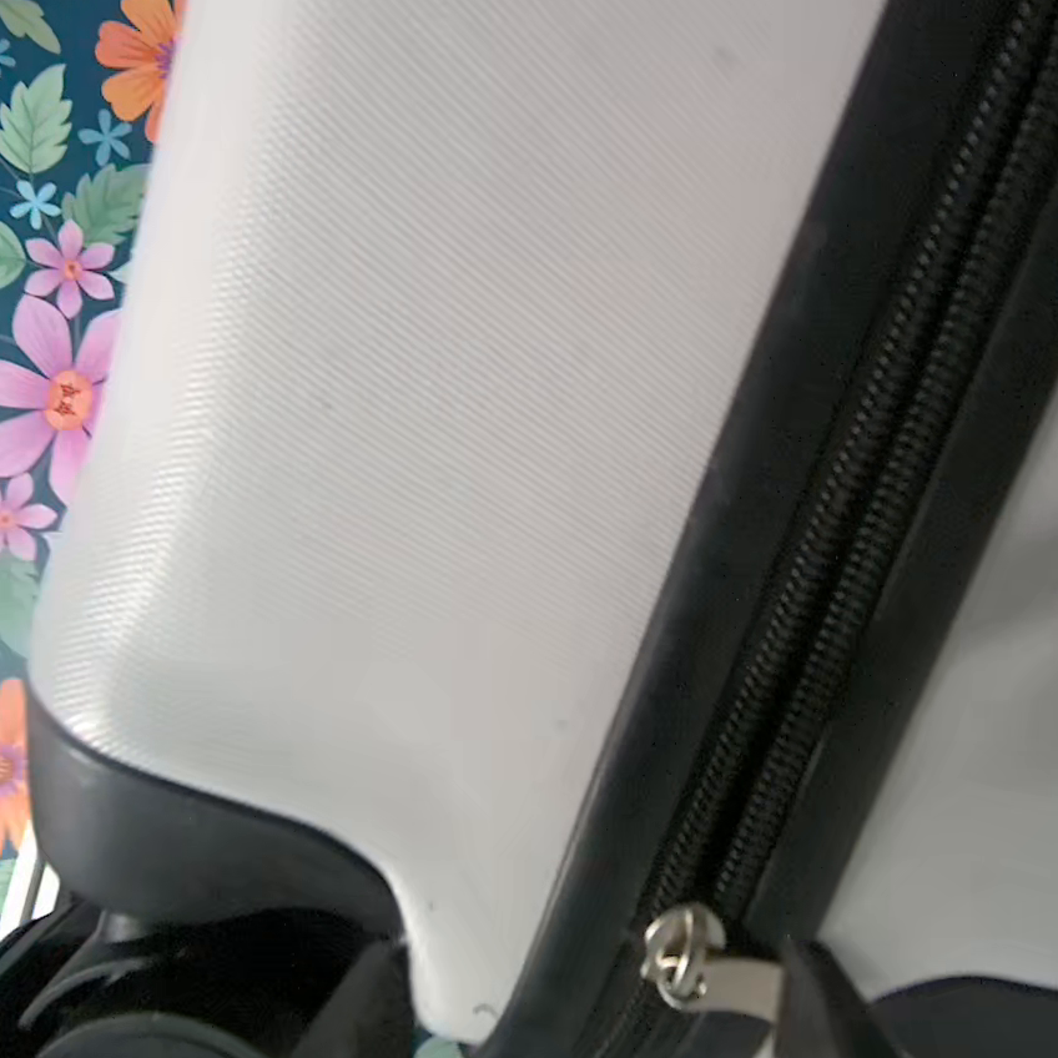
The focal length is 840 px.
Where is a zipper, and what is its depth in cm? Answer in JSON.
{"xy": [943, 303], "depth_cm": 10.2}
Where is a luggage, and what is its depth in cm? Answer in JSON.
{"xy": [844, 221], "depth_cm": 9.8}
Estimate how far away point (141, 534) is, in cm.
11.1
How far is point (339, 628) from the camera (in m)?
0.112
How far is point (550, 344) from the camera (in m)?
0.101
